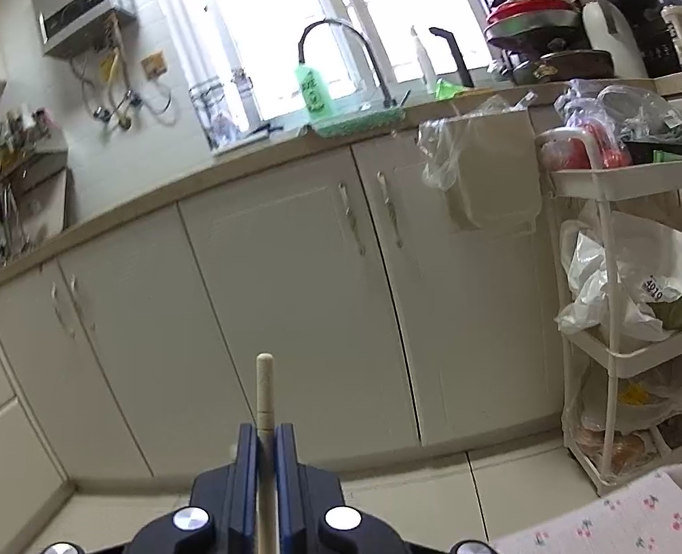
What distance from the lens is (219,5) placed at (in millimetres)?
1316

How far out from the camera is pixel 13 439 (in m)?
0.877

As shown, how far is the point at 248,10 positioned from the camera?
1325mm

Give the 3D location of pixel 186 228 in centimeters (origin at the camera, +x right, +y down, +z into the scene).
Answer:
(-31.7, -10.7, 82.7)

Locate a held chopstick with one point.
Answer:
(264,404)

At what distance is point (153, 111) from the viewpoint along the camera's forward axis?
4.246 ft

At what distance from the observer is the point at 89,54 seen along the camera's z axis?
1220mm

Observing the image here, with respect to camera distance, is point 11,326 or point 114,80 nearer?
point 11,326

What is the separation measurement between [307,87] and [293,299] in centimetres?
79.2

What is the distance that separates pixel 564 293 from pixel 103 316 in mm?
1011

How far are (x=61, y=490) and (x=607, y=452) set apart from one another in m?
1.506

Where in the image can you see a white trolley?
(631,316)

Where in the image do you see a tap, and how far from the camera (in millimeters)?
(375, 62), 1117 millimeters

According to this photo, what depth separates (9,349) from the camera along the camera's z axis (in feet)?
3.059

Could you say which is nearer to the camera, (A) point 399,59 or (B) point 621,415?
(B) point 621,415

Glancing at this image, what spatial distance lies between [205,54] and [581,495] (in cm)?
173.0

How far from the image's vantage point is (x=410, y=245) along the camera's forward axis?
0.796 m

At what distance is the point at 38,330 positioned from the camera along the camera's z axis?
2.979 ft

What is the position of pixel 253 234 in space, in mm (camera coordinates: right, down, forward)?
(-173, -87, 821)

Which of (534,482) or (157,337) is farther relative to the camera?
(157,337)
